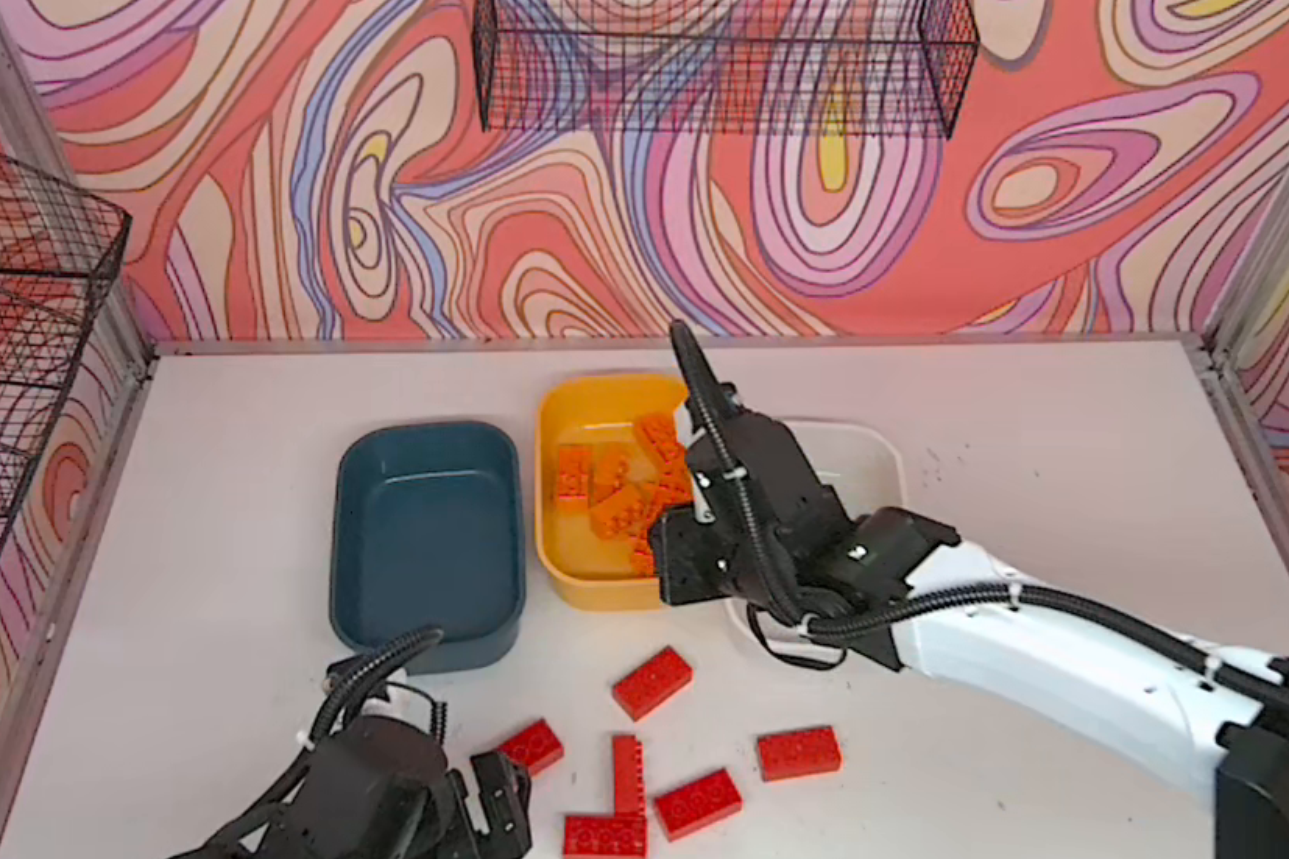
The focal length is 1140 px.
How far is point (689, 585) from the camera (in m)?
0.781
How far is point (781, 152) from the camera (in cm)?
112.2
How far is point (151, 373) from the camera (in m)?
1.240
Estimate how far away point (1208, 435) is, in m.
1.186
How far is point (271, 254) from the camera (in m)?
1.195
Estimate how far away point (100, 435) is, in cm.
121.8
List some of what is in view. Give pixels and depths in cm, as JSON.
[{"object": "red lego brick", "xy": [700, 802], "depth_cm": 89.5}, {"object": "red lego brick", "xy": [644, 686], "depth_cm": 97.1}, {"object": "red lego brick", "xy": [808, 752], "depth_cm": 92.7}]
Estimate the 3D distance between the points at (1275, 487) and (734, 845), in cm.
71.4
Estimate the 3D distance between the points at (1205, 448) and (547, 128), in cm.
74.3
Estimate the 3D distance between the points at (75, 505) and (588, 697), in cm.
58.1
